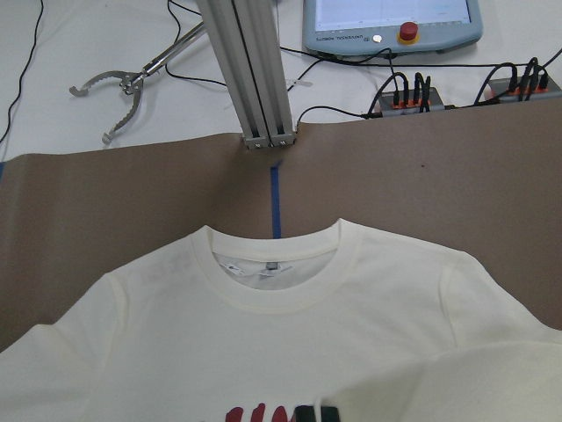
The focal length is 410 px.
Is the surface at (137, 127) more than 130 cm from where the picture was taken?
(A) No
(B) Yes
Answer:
A
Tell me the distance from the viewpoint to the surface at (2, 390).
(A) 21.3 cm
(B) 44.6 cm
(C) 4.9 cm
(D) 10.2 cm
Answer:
B
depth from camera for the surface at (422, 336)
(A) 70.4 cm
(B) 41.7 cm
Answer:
B
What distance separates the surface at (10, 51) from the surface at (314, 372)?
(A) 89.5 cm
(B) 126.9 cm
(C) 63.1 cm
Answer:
A
